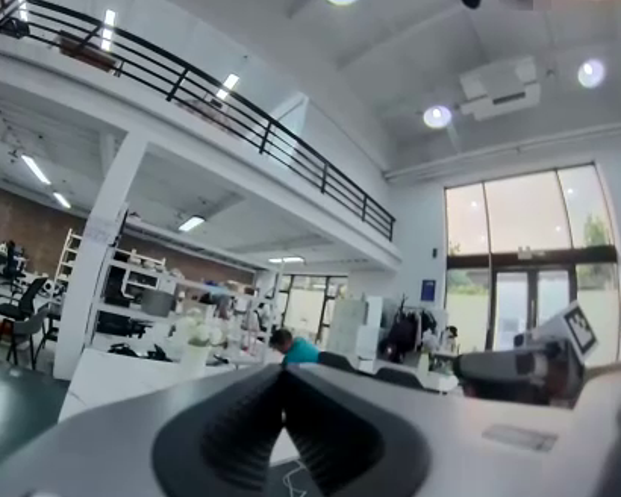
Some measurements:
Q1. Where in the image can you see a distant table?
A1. [147, 376]

